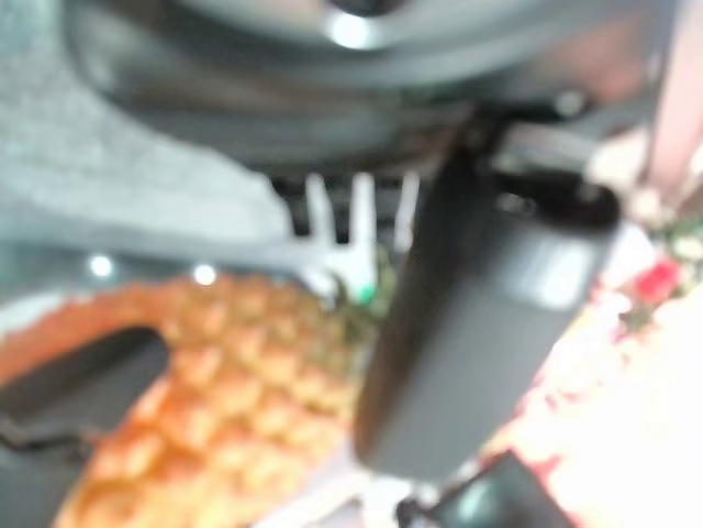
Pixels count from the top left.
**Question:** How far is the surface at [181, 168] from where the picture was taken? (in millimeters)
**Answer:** 531 mm

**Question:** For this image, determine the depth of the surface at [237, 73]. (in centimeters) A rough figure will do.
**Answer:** 8 cm

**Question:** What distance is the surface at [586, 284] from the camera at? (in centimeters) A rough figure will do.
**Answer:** 9 cm

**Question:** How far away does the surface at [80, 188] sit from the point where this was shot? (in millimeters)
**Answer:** 460 mm

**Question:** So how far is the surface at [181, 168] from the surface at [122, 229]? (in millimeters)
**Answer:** 139 mm

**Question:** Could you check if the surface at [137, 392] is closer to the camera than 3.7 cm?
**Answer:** no

